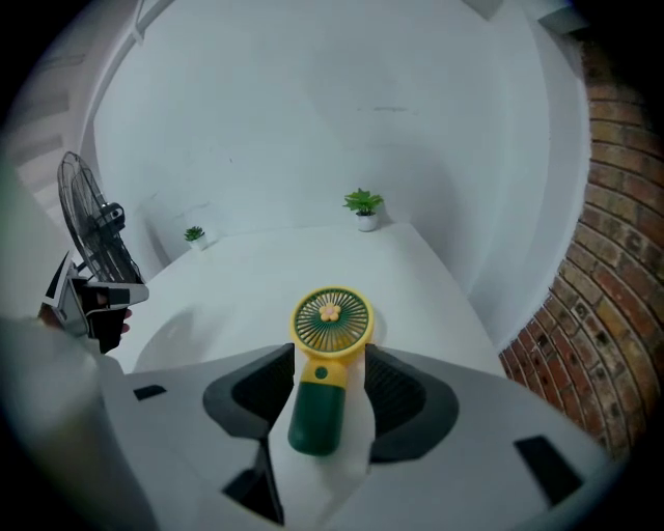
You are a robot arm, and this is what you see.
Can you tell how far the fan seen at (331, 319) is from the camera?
About 11.9cm from the camera.
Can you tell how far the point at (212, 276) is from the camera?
About 30.2cm from the camera.
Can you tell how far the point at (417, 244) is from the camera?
About 31.0cm from the camera.
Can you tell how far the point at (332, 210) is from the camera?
About 42.7cm from the camera.
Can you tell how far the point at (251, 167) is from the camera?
About 38.2cm from the camera.
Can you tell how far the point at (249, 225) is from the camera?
About 48.9cm from the camera.
